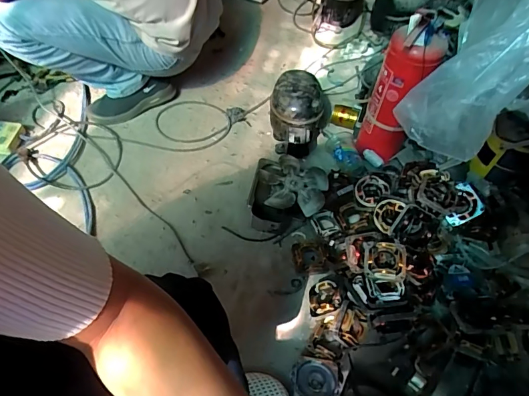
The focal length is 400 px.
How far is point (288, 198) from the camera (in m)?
0.996
